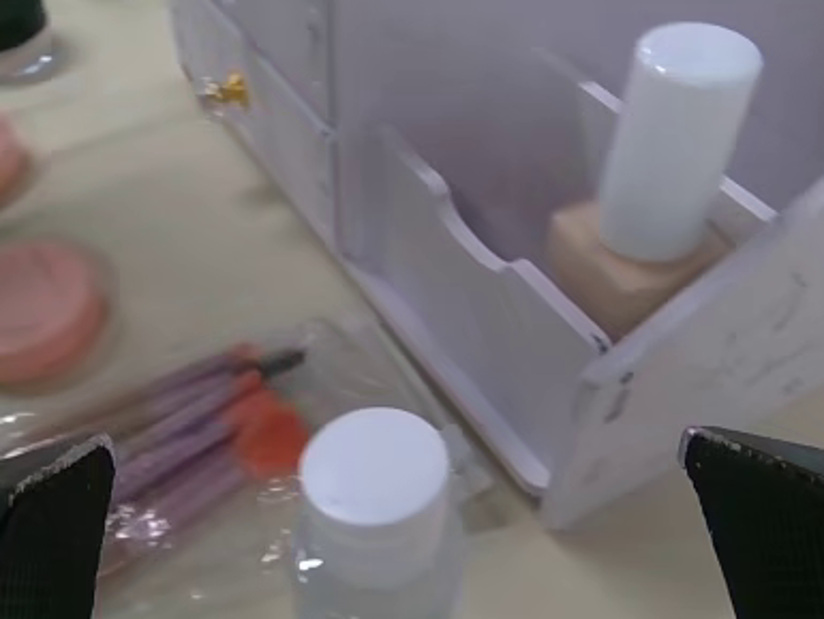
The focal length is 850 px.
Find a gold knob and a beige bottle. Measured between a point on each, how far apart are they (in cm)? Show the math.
Gold knob: pixel (219, 95), depth ≈ 30.7 cm
Beige bottle: pixel (628, 249), depth ≈ 18.6 cm
Offset in the image plane ≈ 13.0 cm
Depth offset = 30.7 − 18.6 = 12.1 cm
Distance = √(offset in the image plane² + depth offset²) = √(13.0² + 12.1²) = 17.8 cm
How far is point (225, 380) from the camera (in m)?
0.264
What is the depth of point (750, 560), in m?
0.089
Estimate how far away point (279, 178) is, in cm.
31.1
